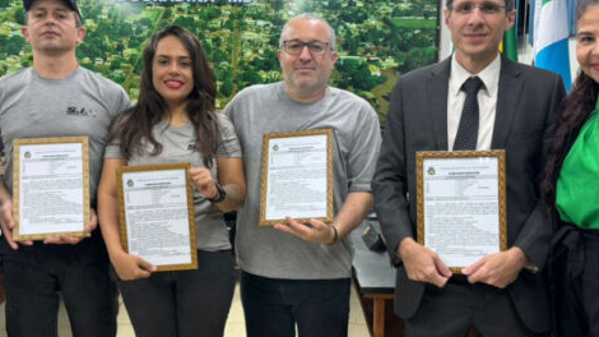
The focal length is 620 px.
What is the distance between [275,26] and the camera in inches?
296

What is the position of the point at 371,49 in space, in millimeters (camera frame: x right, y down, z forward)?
(864, -1440, 7538)

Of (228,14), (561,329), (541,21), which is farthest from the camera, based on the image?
(228,14)

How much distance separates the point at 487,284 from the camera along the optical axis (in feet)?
5.45

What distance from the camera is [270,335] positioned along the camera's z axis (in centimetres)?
209

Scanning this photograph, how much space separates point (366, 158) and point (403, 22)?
5.90 metres

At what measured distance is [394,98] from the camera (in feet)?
5.93

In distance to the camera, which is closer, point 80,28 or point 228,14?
point 80,28

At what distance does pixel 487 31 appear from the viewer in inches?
66.3

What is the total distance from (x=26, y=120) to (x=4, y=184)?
30 centimetres

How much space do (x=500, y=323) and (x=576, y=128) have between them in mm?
562

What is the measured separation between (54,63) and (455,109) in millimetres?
1318

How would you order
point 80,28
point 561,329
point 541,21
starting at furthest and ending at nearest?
point 541,21 → point 80,28 → point 561,329

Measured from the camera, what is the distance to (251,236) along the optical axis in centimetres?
207

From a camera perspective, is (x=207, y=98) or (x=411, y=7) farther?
(x=411, y=7)

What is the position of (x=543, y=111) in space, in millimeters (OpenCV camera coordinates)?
(654, -152, 1691)

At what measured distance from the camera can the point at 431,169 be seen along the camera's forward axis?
65.7 inches

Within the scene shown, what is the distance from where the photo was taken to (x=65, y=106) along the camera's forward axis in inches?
78.9

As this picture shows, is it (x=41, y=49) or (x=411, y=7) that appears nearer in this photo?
(x=41, y=49)

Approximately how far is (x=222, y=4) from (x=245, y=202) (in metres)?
5.83

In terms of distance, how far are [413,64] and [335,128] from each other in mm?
5855

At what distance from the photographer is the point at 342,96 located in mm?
2090

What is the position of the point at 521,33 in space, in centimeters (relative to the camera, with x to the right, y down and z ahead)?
(182, -110, 517)
